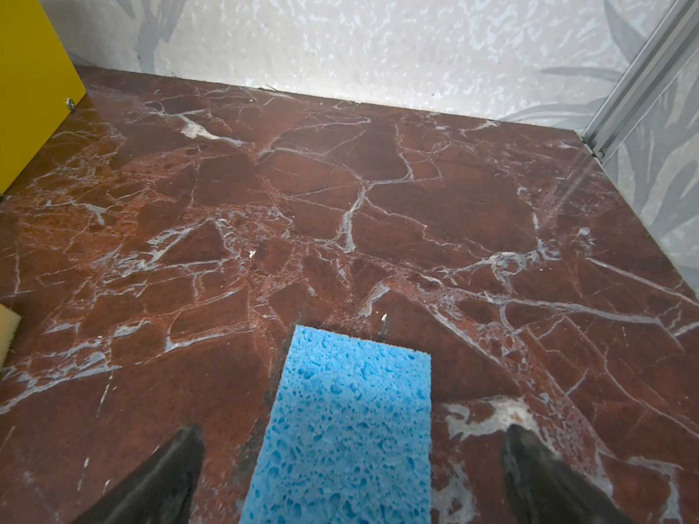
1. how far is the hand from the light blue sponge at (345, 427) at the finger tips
51 millimetres
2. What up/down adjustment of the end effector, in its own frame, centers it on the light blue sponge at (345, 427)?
down 39 millimetres
